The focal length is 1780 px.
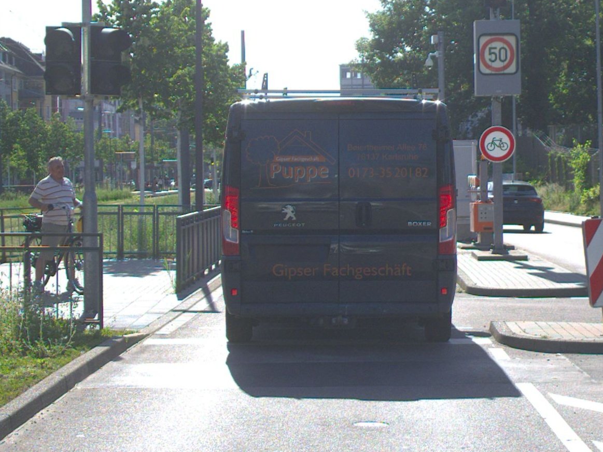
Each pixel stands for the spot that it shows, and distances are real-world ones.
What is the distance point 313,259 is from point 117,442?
4.76m

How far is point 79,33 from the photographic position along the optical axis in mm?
19062

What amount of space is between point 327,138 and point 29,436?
5042 millimetres

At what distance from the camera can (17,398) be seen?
11354mm

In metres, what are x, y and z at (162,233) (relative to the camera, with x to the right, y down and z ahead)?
(-2.48, 0.13, 31.91)

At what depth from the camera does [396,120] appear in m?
14.6

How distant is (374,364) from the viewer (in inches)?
558

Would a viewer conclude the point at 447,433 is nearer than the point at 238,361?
Yes

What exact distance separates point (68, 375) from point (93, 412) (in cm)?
148

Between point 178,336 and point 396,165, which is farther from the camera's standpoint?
point 178,336

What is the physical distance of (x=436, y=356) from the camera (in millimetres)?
14954

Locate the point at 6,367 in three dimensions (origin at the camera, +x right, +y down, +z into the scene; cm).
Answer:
(-213, 102, 1293)

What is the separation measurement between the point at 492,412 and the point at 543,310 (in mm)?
8200

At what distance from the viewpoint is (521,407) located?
38.3 ft

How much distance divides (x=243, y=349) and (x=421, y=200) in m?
2.13

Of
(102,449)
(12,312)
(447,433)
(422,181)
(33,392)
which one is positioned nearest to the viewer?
(102,449)

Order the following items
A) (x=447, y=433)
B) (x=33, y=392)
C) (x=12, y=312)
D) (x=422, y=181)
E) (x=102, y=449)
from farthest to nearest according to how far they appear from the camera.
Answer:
(x=12, y=312) > (x=422, y=181) > (x=33, y=392) > (x=447, y=433) > (x=102, y=449)

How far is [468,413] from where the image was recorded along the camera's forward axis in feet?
37.0

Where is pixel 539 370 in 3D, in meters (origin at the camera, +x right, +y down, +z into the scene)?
(1.83, 1.11, 13.66)

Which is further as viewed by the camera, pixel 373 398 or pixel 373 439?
pixel 373 398

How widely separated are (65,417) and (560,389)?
369 centimetres

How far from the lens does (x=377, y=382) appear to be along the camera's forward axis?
13.0 m

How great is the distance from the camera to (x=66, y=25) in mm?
19060
